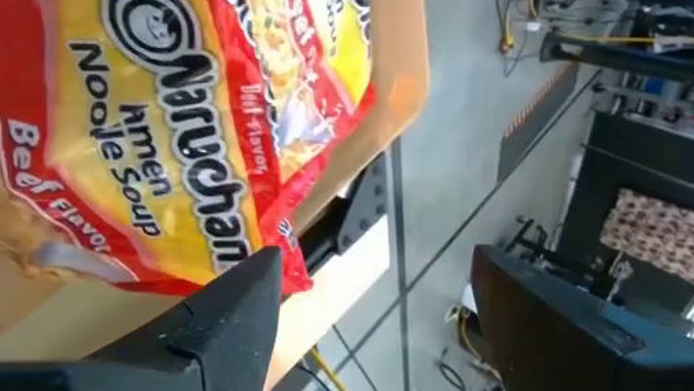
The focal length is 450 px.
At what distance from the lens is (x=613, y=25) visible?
3.424 m

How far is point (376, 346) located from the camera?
256.9 centimetres

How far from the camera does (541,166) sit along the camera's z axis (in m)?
3.811

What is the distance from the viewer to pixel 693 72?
2560mm

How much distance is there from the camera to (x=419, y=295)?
9.114ft

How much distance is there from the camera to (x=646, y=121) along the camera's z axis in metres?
4.010

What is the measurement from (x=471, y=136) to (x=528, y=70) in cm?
71.3

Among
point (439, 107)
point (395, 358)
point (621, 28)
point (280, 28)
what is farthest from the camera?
point (621, 28)

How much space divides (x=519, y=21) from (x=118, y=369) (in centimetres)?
285.7

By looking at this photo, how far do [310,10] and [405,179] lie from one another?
2053 millimetres

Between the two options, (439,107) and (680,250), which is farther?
(680,250)

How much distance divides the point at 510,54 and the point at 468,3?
67.3cm

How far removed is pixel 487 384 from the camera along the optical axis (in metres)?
4.468

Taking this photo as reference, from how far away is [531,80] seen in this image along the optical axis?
2.973m

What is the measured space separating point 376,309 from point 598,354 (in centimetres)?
243.2

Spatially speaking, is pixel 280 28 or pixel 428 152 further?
pixel 428 152

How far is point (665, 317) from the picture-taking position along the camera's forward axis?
153.06 inches

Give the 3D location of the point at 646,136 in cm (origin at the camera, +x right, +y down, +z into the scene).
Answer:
(271.7, -53.4, 402.5)

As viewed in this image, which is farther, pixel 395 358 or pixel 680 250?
pixel 680 250

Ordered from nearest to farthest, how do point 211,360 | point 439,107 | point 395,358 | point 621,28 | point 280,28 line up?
1. point 211,360
2. point 280,28
3. point 439,107
4. point 395,358
5. point 621,28

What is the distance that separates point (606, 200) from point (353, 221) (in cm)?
472.1

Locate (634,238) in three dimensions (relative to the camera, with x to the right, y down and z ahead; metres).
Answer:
(2.652, 0.393, 4.098)

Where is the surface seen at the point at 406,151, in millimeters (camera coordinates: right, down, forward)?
(282, -208, 2121)
